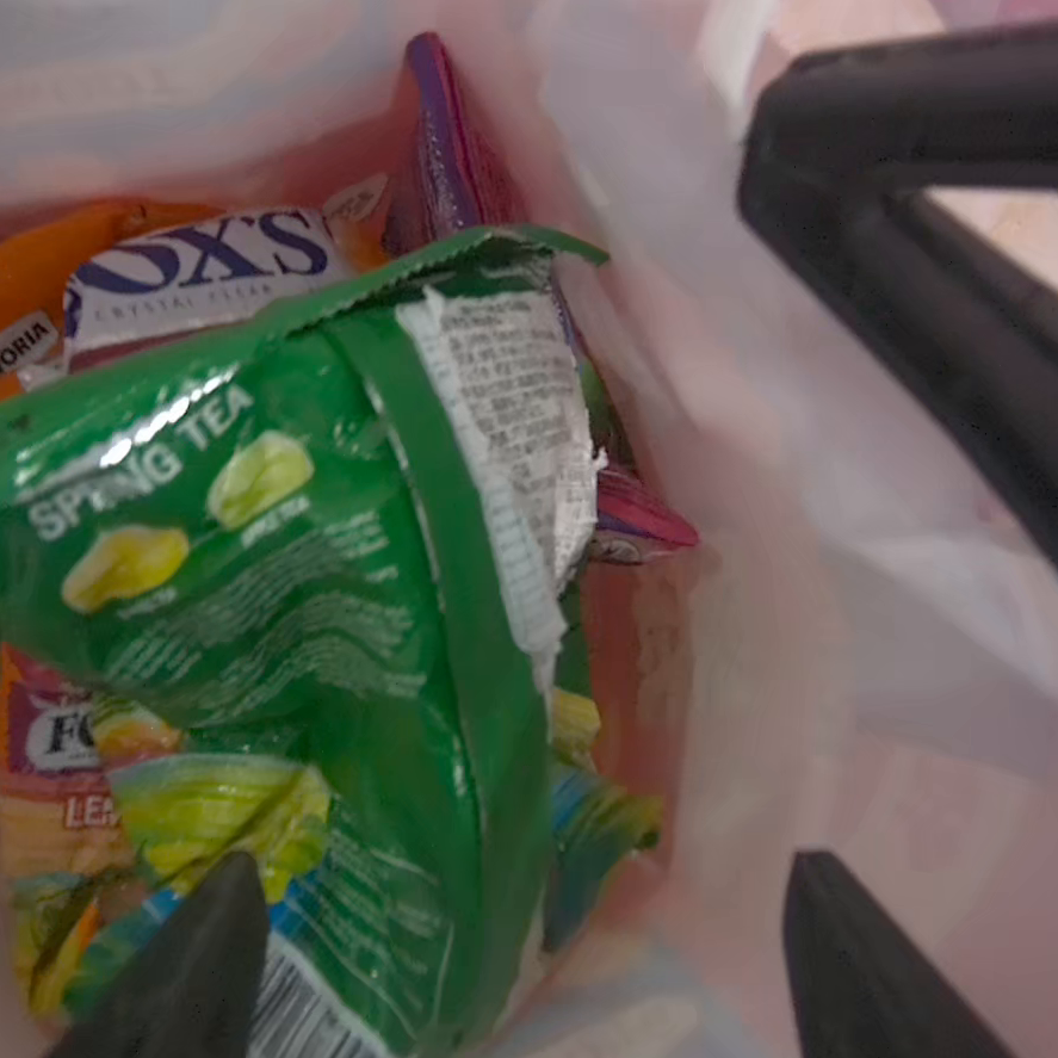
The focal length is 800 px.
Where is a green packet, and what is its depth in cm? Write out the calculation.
Location: (277, 523)
Opposite edges: (186, 343), (445, 1056)
Apparent size = sqrt((445 - 186)^2 + (1056 - 343)^2) = 759 px
Real size: about 11.6 cm
Distance from the camera = focal length * real size / apparent size = 800 * 11.6 / 759 = 12.2 cm
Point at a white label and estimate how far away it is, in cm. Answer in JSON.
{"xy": [22, 344], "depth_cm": 16.8}
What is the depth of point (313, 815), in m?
0.14
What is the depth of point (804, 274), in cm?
8.9
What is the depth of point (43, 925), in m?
0.15
